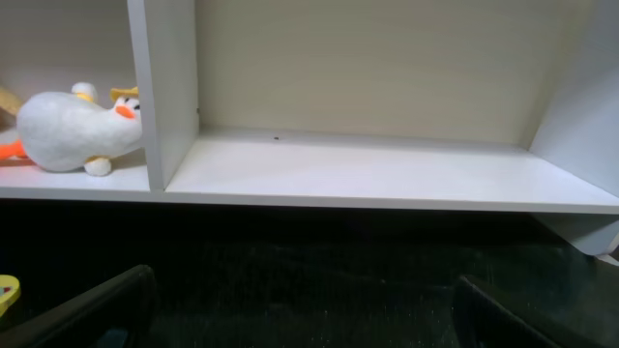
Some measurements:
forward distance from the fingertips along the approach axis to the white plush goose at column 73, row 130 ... 7.7 in
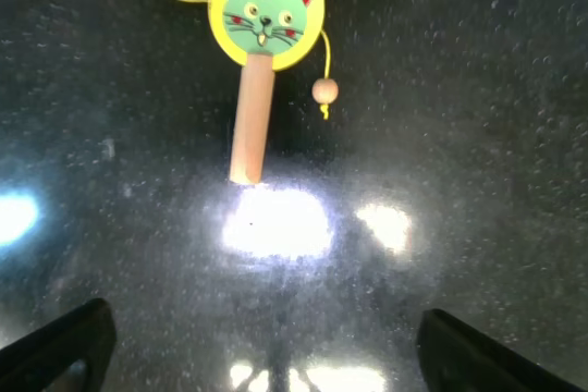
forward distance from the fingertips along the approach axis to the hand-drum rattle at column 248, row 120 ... 2.9 in
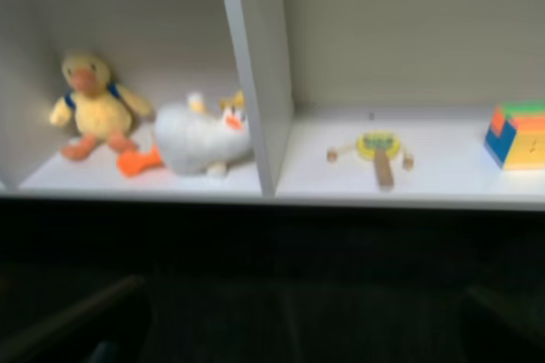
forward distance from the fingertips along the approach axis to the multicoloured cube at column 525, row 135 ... 9.7 in
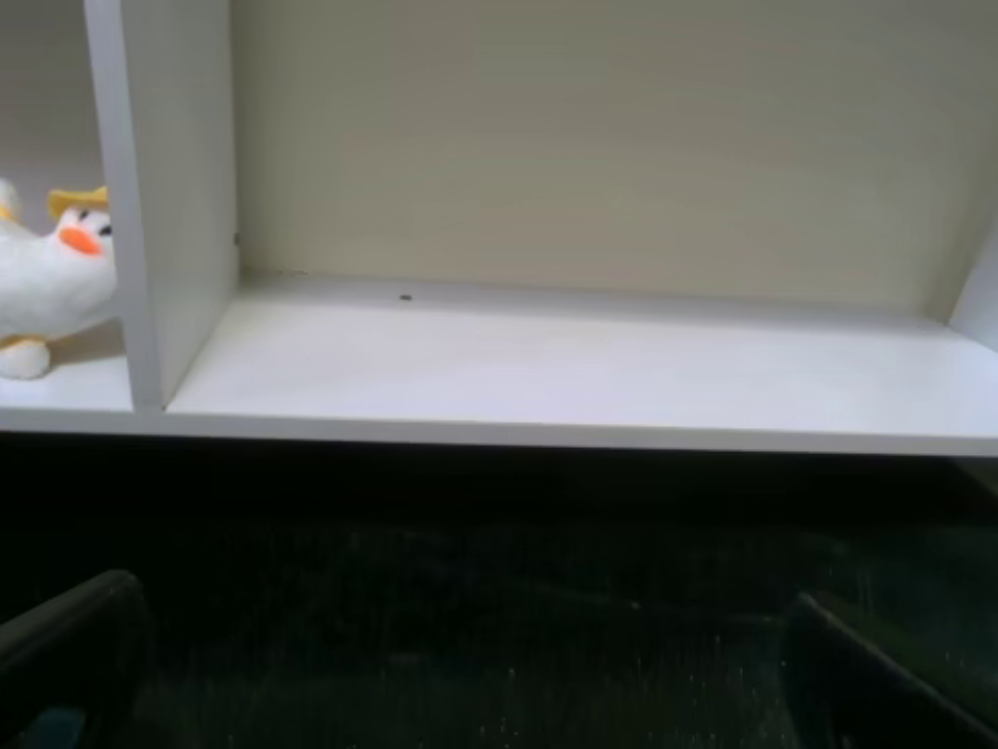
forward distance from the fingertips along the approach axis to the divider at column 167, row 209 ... 9.1 in
